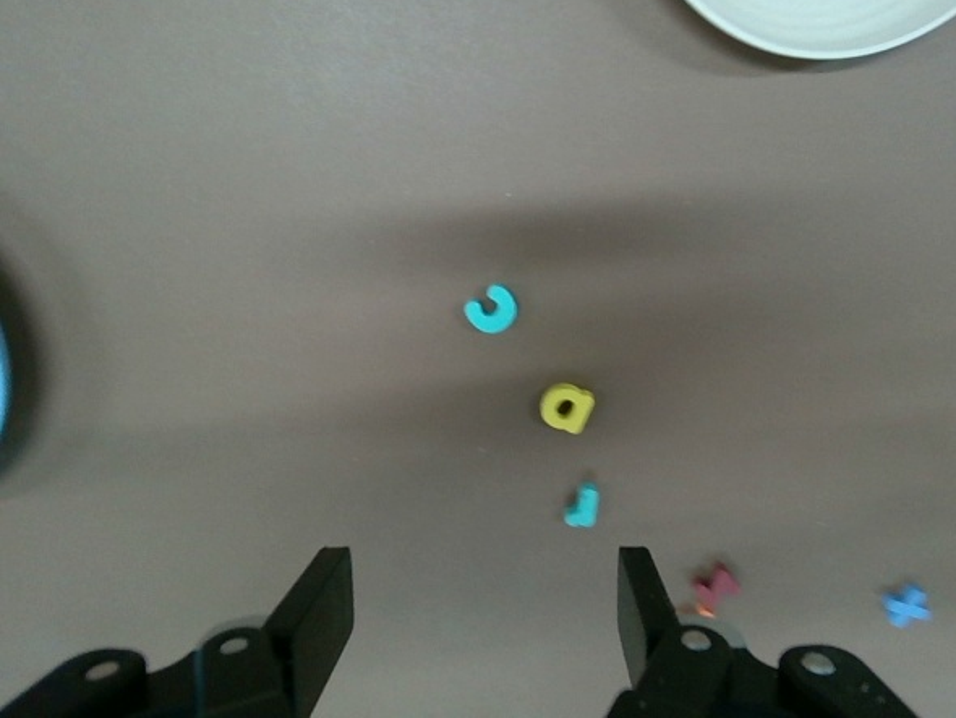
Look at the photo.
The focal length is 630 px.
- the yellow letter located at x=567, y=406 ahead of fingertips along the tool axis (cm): 18.6
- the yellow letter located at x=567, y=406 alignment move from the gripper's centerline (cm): 3.5 to the right, 0.7 up
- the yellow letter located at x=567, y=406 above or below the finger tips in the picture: above
